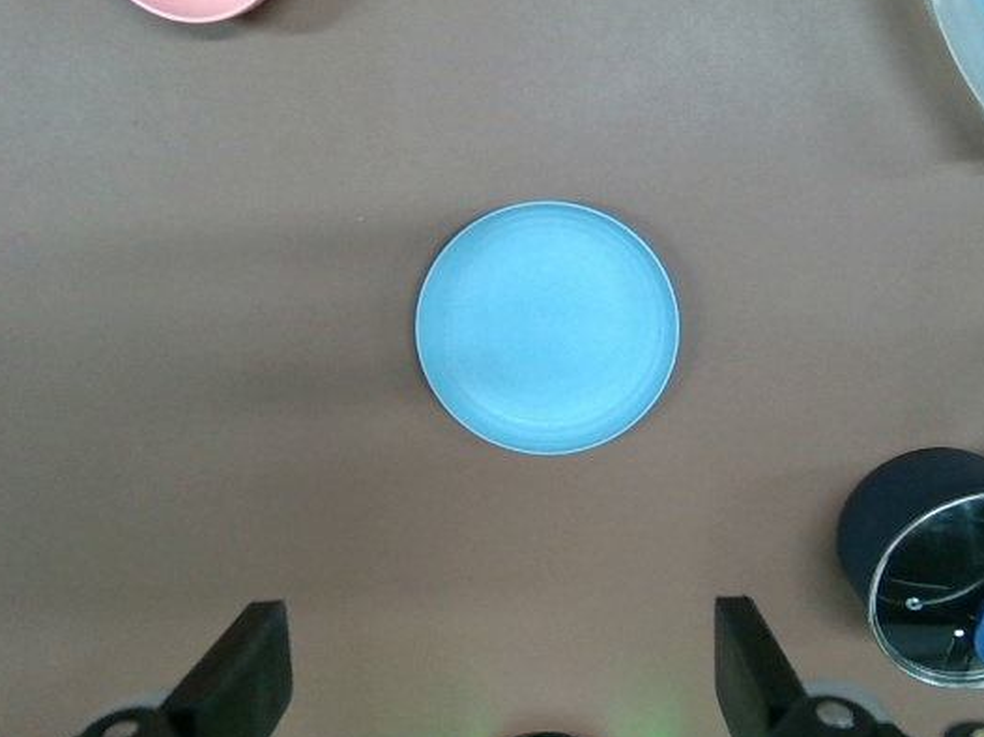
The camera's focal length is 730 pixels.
the light blue plate seen at [545, 330] left/right from fingers - 1 cm right
Tool tip up/down in camera frame to the light blue plate seen at [545, 330] - up
the light blue plate seen at [545, 330] ahead of fingertips along the gripper's pointing direction - 42 cm
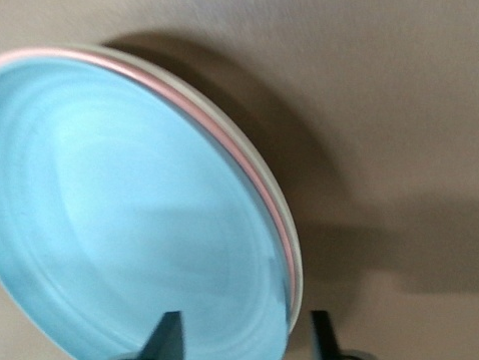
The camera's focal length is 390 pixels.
the beige plate seen at [272, 188] left/right from fingers - 1 cm right
Tool tip up/down in camera frame to the rims seen at [284, 228] - up
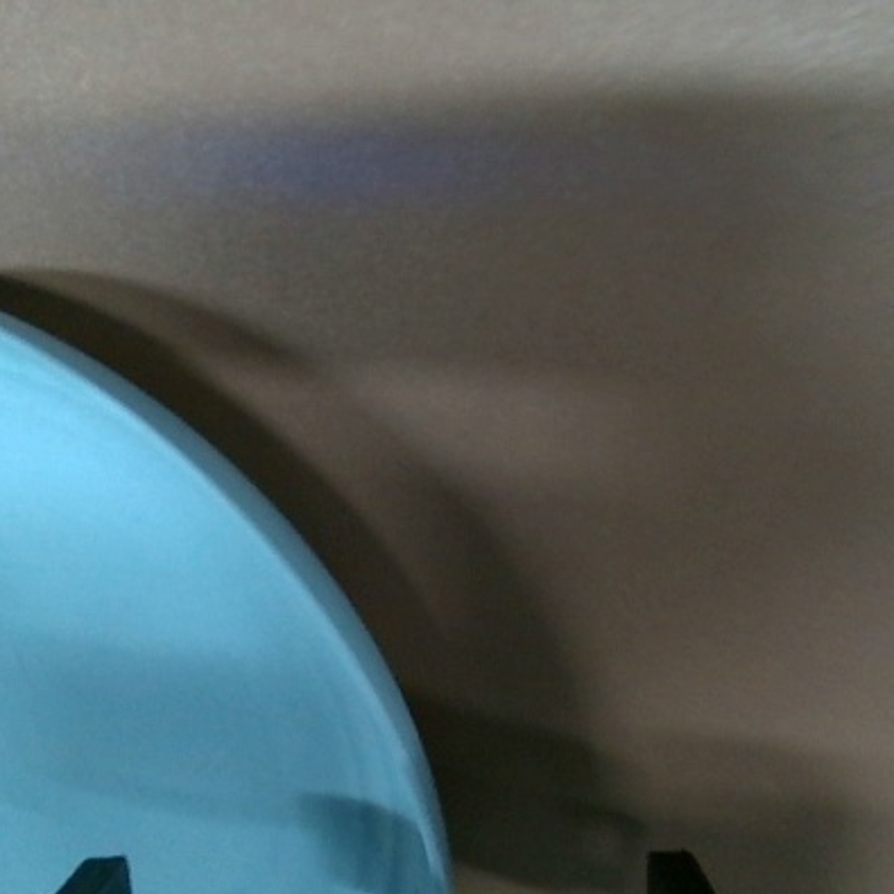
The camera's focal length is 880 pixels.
the blue plate seen at [16, 680] left/right from fingers - 8 cm left
Tool tip up/down in camera frame to the blue plate seen at [16, 680] - up
